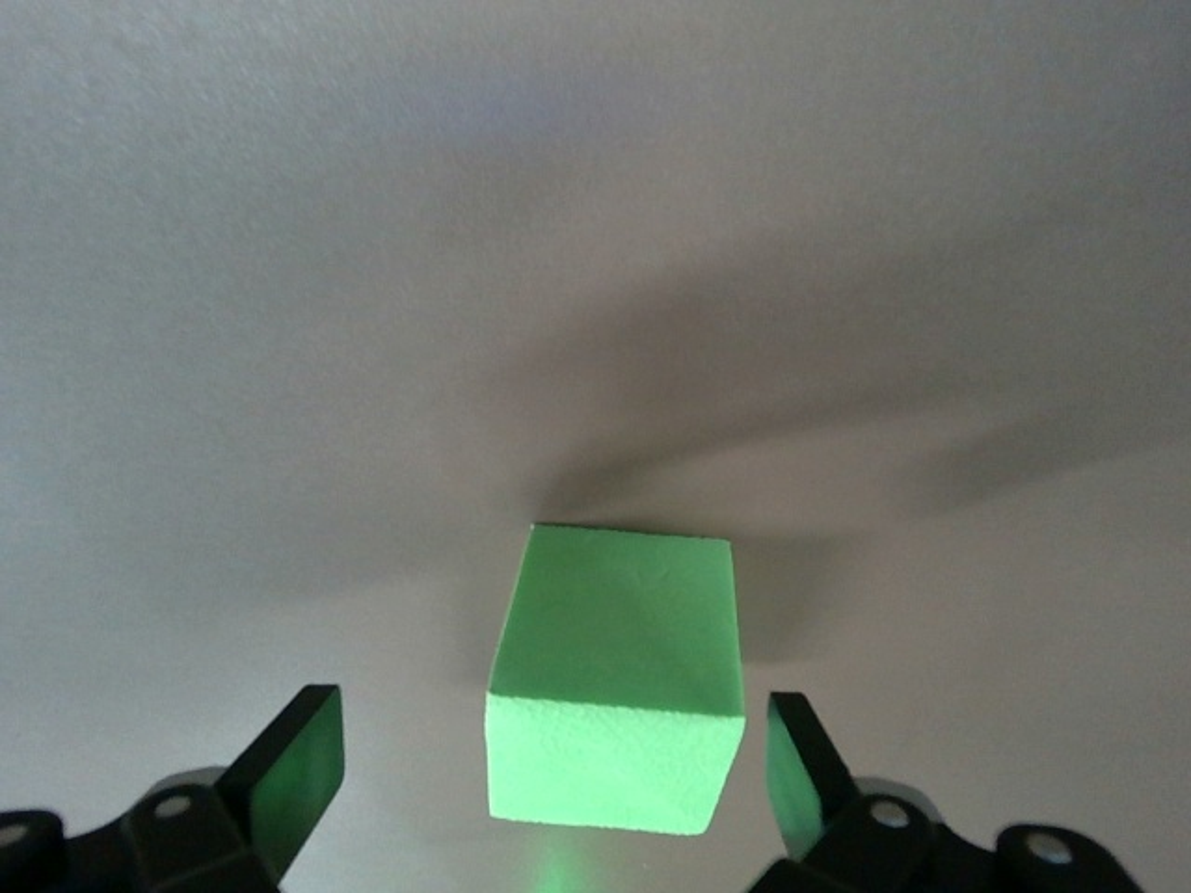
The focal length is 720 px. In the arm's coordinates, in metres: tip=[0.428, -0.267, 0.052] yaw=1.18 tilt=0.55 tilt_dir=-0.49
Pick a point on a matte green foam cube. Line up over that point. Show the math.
Matte green foam cube: pixel (615, 715)
Spot straight below the gripper: (560, 692)
Offset right in the picture ≈ 0.013 m
Offset up in the picture ≈ -0.001 m
Picture right, in the arm's axes = (cos(yaw), sin(yaw)) = (cos(1.18), sin(1.18)) = (0.381, 0.925)
Picture up, in the arm's axes = (-sin(yaw), cos(yaw)) = (-0.925, 0.381)
Move = offset right × picture right + offset up × picture up = 0.013 × (0.381, 0.925) + (-0.001) × (-0.925, 0.381) = (0.006, 0.012) m
Goal = tip + move = (0.428, -0.267) + (0.006, 0.012) = (0.434, -0.255) m
Distance to move = √(0.006² + 0.012²) = 0.013 m
Lined up before the move (within 0.02 m)? 0.013 < 0.02, so yes
